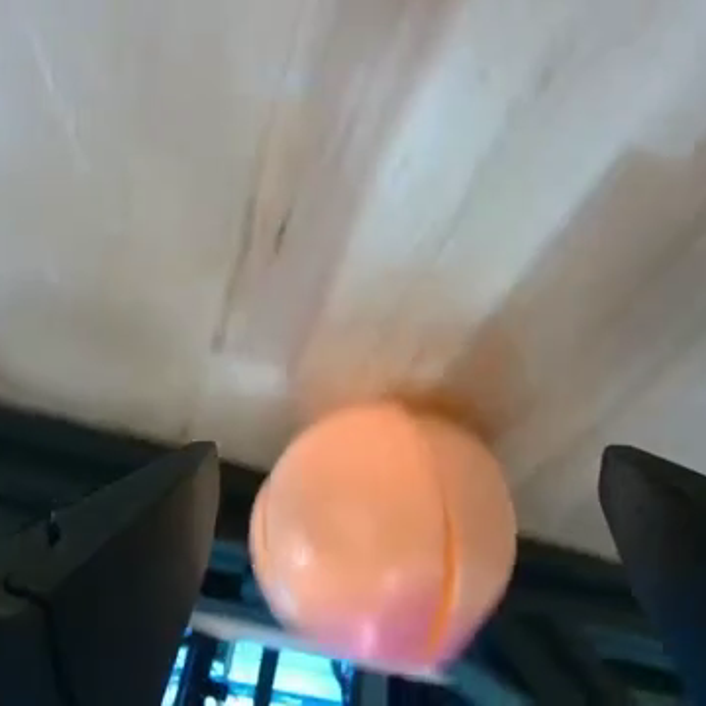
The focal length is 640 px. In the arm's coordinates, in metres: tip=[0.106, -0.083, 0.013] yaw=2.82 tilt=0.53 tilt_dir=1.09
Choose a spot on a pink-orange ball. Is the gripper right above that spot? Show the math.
Pink-orange ball: pixel (381, 530)
Spot straight below the gripper: (416, 357)
Gap right in the image ~ -0.005 m
Gap up in the image ~ -0.011 m
Image right, in the arm's axes = (cos(yaw), sin(yaw)) = (cos(2.82), sin(2.82)) = (-0.949, 0.316)
Image up, in the arm's axes = (-sin(yaw), cos(yaw)) = (-0.316, -0.949)
Move = gap right * image right + gap up * image up = -0.005 * (-0.949, 0.316) + (-0.011) * (-0.316, -0.949) = (0.008, 0.009) m
New position = tip + move = (0.106, -0.083) + (0.008, 0.009) = (0.114, -0.074) m
Distance to move = sqrt(0.008**2 + 0.009**2) = 0.012 m
Lined up (within 0.02 m)? 0.012 < 0.02, so yes
